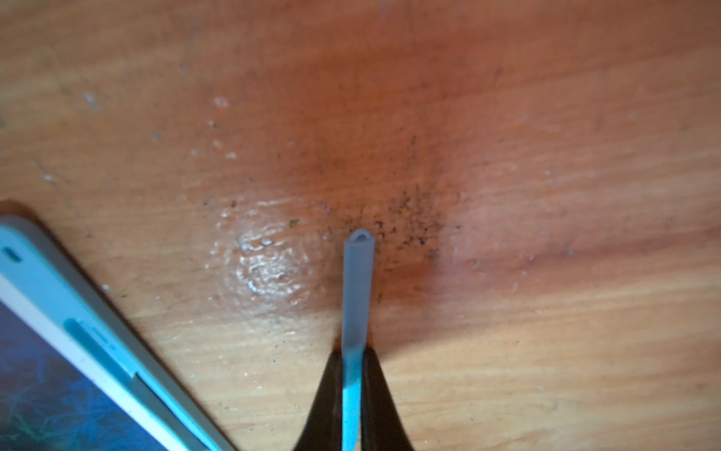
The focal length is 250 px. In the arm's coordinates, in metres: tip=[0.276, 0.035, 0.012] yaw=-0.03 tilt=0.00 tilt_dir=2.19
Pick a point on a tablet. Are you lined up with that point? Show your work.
Tablet: at (88, 393)
Where the gripper would land: (355, 364)
Gap right in the image ≈ -0.104 m
Gap up in the image ≈ -0.013 m
Image right, in the arm's axes = (cos(yaw), sin(yaw)) = (cos(-0.03), sin(-0.03)) = (1.000, -0.030)
Image up, in the arm's axes = (-sin(yaw), cos(yaw)) = (0.030, 1.000)
Move = gap right * image right + gap up * image up = -0.104 * (1.000, -0.030) + (-0.013) * (0.030, 1.000) = (-0.104, -0.010) m
New position = tip + move = (0.276, 0.035) + (-0.104, -0.010) = (0.172, 0.025) m
Distance to move = sqrt((-0.104)^2 + (-0.010)^2) = 0.104 m
Lined up (within 0.02 m)? 0.104 >= 0.02, so no
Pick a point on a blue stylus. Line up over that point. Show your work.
Blue stylus: at (359, 249)
Where the gripper would land: (355, 364)
Gap right in the image ≈ 0.000 m
Gap up in the image ≈ 0.050 m
Image right, in the arm's axes = (cos(yaw), sin(yaw)) = (cos(-0.03), sin(-0.03)) = (1.000, -0.030)
Image up, in the arm's axes = (-sin(yaw), cos(yaw)) = (0.030, 1.000)
Move = gap right * image right + gap up * image up = 0.000 * (1.000, -0.030) + 0.050 * (0.030, 1.000) = (0.002, 0.050) m
New position = tip + move = (0.276, 0.035) + (0.002, 0.050) = (0.278, 0.085) m
Distance to move = sqrt(0.002^2 + 0.050^2) = 0.050 m
Already lined up (within 0.02 m)? 0.050 >= 0.02, so no
